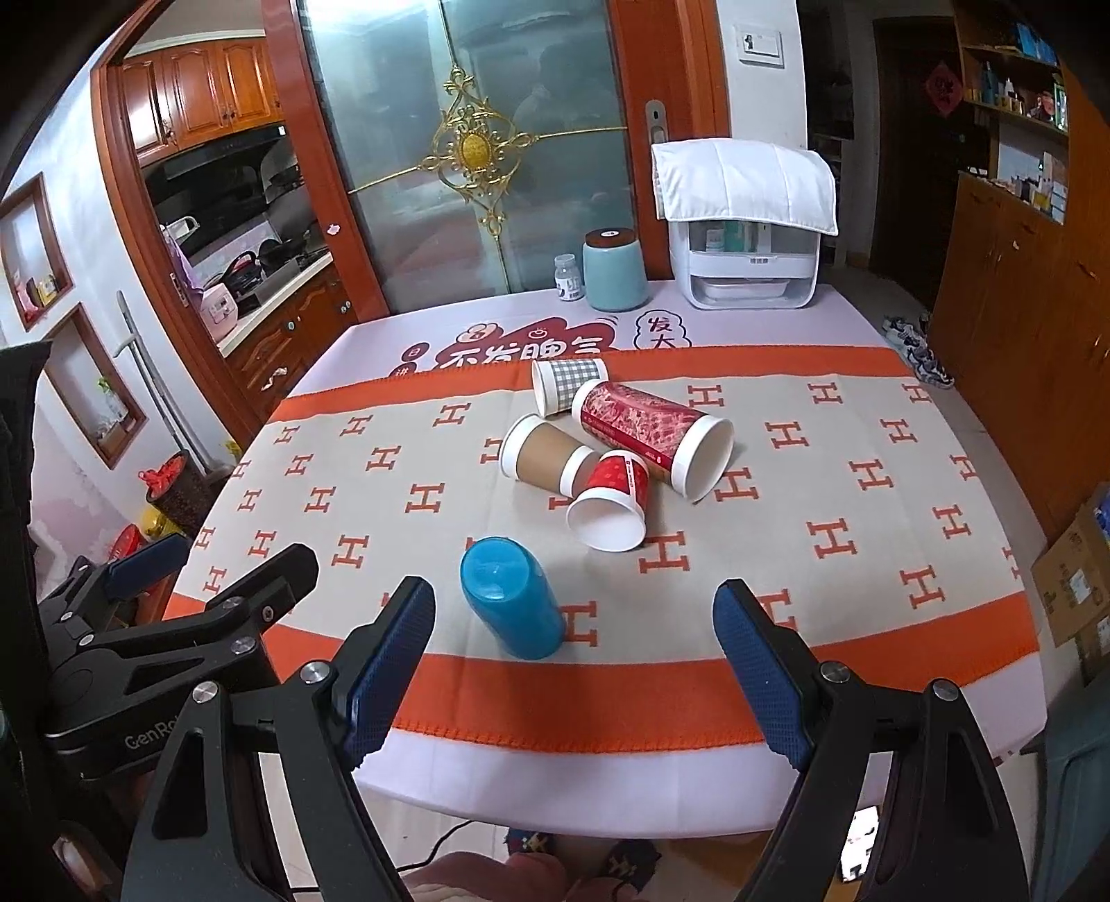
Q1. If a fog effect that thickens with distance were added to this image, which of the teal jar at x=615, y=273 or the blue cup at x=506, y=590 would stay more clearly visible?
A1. the blue cup

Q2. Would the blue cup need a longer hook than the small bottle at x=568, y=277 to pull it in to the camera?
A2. no

